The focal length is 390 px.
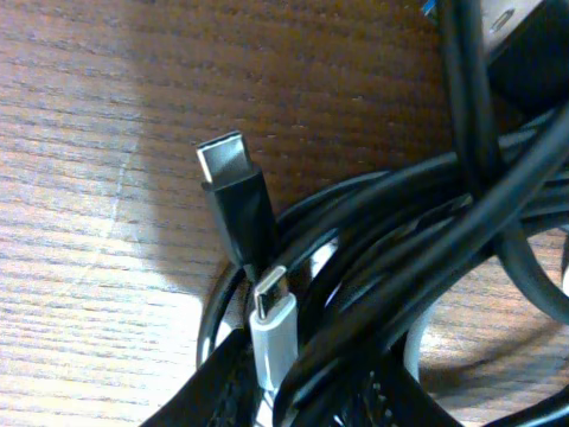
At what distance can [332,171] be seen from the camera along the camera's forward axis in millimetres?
81

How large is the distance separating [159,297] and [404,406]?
0.062 m

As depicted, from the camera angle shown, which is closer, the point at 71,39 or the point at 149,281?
the point at 71,39

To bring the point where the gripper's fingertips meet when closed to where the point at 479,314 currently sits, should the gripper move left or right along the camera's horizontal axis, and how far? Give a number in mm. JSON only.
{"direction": "right", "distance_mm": 47}

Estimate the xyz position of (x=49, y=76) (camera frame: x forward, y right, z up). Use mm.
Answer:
(73, -44, 26)

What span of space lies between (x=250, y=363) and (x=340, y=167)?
0.047 metres

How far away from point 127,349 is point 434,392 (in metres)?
0.087

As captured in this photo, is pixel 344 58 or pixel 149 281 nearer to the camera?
pixel 344 58

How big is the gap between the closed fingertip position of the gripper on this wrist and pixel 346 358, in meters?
0.028

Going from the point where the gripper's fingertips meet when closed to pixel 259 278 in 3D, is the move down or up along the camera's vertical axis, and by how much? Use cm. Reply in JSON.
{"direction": "up", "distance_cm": 2.1}

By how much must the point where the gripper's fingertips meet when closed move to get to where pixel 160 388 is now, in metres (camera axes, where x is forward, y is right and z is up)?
(0.014, -0.038, -0.015)

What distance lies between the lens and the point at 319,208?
81 millimetres

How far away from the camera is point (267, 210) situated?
0.071 meters

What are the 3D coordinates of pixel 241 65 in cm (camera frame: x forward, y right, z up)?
(7.2, -0.8, 2.7)

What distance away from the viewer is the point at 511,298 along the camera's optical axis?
9.4 centimetres

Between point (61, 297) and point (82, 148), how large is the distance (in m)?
0.040

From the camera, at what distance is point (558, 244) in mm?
87

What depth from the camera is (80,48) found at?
2.81 inches

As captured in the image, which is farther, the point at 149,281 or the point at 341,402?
the point at 149,281

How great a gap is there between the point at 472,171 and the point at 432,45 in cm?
2.5

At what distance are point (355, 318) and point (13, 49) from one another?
0.257 ft

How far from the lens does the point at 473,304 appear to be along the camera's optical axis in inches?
3.74

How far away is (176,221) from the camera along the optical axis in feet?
0.283

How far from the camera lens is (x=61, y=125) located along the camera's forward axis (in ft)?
0.254

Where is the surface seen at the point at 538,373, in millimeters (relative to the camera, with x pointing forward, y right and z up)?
(106, 73, -46)
